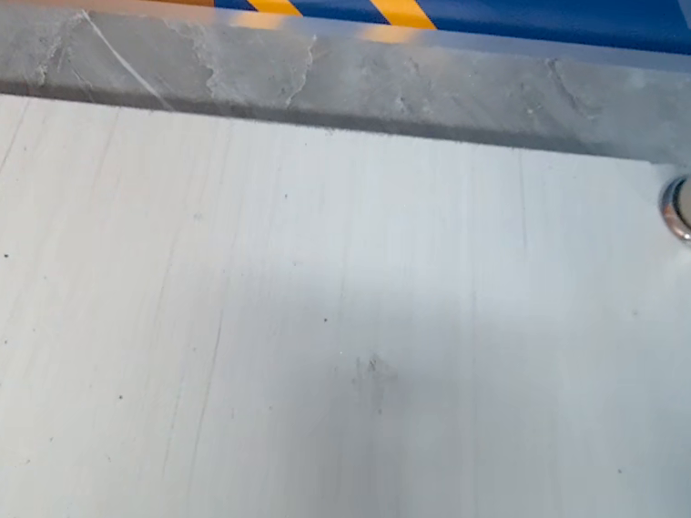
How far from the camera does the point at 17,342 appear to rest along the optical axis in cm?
17.9

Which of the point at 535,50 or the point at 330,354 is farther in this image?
the point at 535,50

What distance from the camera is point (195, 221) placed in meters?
0.206

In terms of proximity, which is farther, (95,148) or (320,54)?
(320,54)

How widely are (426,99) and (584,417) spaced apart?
0.193 meters

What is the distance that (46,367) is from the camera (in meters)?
0.176

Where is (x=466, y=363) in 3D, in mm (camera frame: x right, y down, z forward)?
(35, 30, 191)

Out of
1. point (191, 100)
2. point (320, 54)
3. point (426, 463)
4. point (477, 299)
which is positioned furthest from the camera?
point (320, 54)

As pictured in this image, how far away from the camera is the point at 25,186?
0.207 metres

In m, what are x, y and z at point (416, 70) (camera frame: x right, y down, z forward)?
(0.036, -0.094, 0.343)

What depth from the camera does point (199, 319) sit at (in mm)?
189

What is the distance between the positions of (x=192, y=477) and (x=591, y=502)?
11.0 centimetres

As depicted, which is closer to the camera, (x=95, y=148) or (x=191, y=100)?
(x=95, y=148)

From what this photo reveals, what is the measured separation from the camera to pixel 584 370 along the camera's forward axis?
19.3 centimetres

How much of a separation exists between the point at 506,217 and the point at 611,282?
0.125ft

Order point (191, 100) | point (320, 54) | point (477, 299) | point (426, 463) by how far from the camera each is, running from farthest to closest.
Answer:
point (320, 54), point (191, 100), point (477, 299), point (426, 463)

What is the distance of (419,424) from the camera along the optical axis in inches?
7.08

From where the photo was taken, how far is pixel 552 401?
187 millimetres

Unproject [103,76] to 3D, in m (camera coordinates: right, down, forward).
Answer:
(-0.132, -0.092, 0.323)

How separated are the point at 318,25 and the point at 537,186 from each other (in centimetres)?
19.1

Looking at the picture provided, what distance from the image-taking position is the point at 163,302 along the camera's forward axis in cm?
19.0

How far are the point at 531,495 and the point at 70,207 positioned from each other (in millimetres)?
169

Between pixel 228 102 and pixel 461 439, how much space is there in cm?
21.2
